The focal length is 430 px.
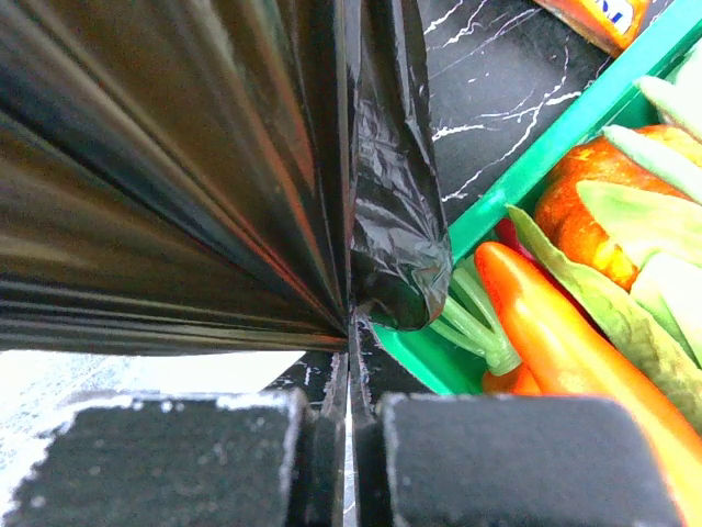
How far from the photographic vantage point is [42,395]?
246 millimetres

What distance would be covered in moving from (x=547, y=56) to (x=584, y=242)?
0.117 m

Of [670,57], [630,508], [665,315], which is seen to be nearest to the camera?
[630,508]

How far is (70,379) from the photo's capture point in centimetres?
24.4

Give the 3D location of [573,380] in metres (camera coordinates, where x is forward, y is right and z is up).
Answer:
(0.153, 0.078, -0.040)

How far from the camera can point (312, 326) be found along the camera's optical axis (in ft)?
0.368

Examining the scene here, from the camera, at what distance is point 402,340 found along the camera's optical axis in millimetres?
187

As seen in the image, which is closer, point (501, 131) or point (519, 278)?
point (519, 278)

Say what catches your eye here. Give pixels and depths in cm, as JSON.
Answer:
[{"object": "green tray", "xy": [527, 169], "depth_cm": 16.2}]

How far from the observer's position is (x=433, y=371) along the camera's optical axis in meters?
0.189

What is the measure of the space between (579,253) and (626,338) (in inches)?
1.42

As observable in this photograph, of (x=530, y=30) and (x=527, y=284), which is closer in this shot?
(x=527, y=284)

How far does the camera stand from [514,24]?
0.727 ft

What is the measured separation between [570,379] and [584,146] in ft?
0.313

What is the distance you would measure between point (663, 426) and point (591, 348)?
0.136 m

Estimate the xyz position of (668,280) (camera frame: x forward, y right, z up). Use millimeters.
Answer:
(140, 103, -4)

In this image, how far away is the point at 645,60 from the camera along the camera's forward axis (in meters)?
0.159

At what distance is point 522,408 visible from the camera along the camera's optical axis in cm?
3.4
